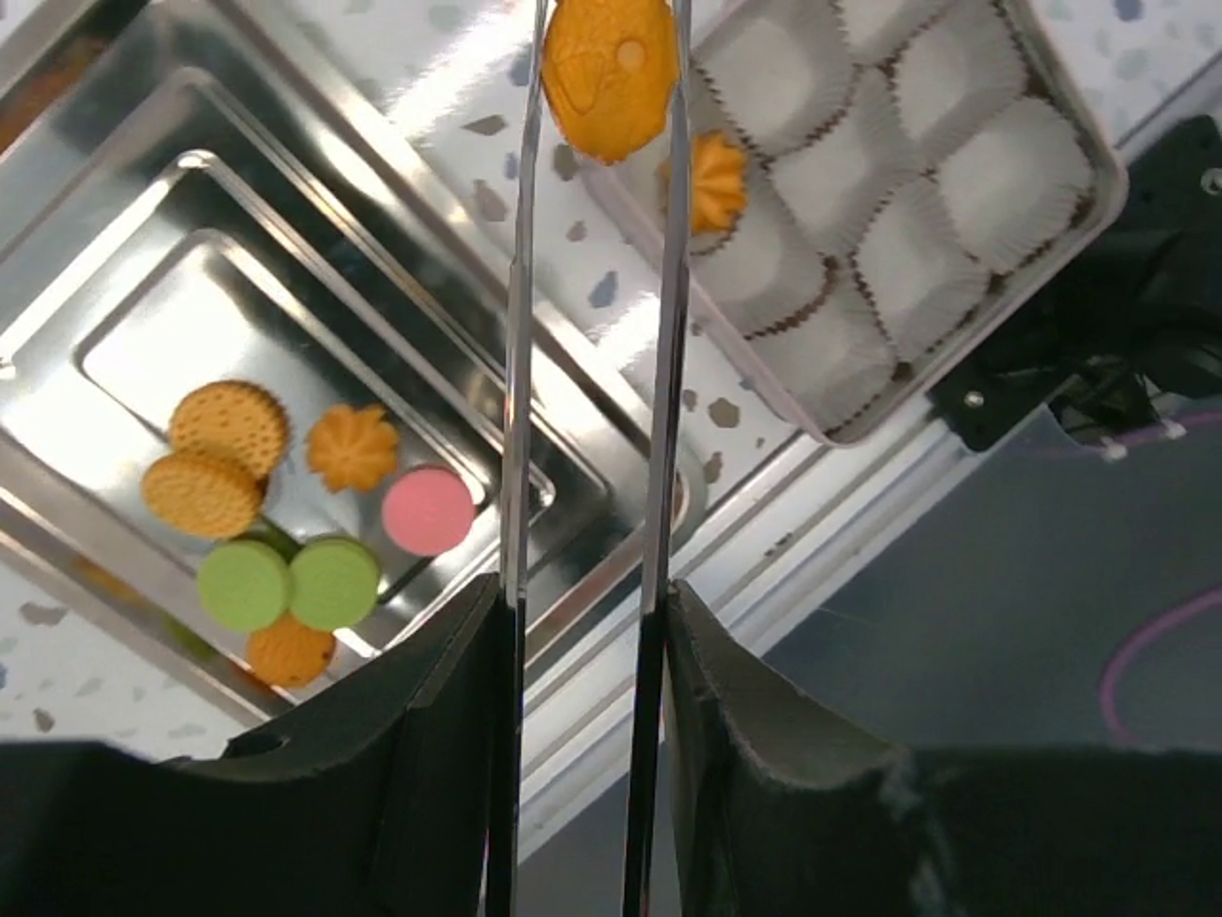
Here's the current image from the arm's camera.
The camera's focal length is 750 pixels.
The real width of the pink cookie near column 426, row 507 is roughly 0.044 m.
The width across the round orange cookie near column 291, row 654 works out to 0.037 m.
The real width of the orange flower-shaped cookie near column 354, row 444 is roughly 0.041 m.
